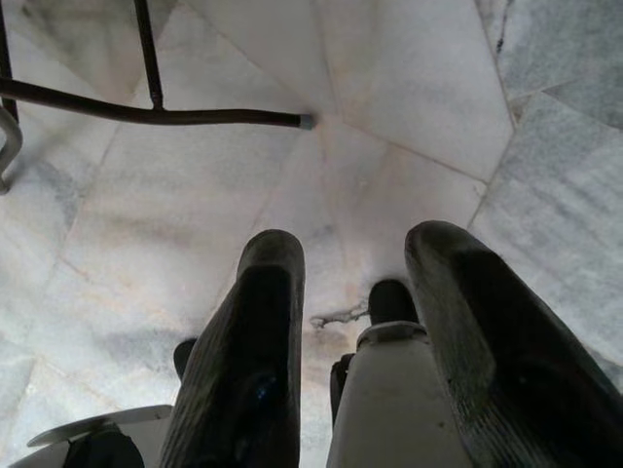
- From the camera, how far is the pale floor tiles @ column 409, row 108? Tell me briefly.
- The pale floor tiles @ column 409, row 108 sits about 64.1 cm away.
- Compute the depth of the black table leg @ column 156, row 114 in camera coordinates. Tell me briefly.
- 54.3 cm, roughly.
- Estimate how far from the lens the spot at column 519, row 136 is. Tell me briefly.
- Around 61.5 cm.
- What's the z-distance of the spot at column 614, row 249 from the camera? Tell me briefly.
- The depth is 59.0 cm.
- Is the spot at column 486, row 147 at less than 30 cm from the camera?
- no
